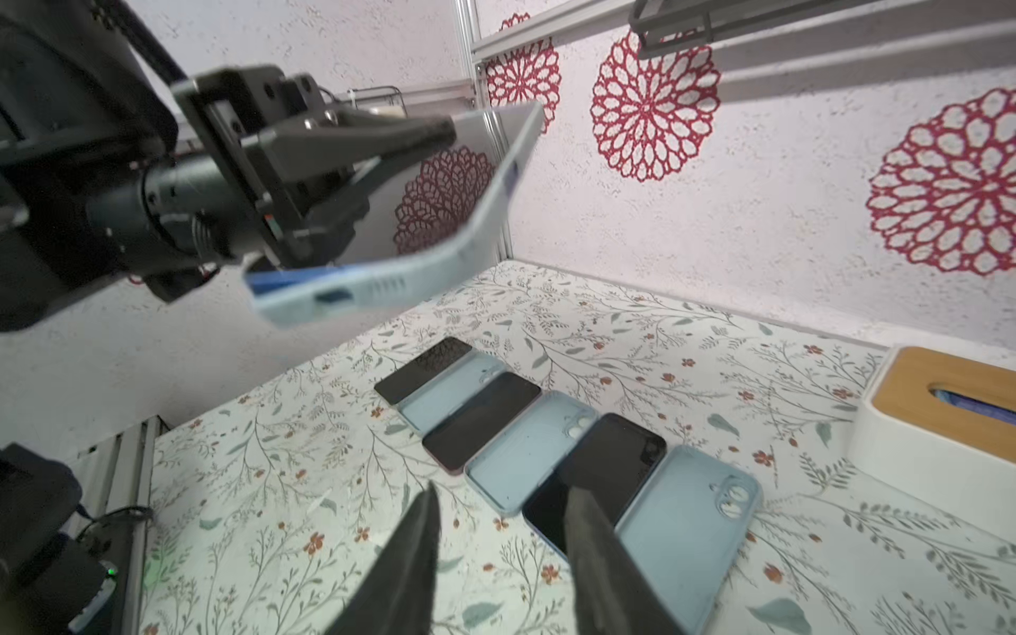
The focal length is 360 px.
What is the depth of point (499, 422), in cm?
41.8
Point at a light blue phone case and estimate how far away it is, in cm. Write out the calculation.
Location: (439, 398)
Edge pixels: (407, 422), (494, 357)
Span in pixels = √((494 − 407)² + (422 − 357)²) = 109 px
True span ≈ 15.1 cm
Distance = focal length × true span / span in pixels = 360 × 15.1 / 109 = 49.9 cm
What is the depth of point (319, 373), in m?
0.593
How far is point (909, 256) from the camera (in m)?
0.414
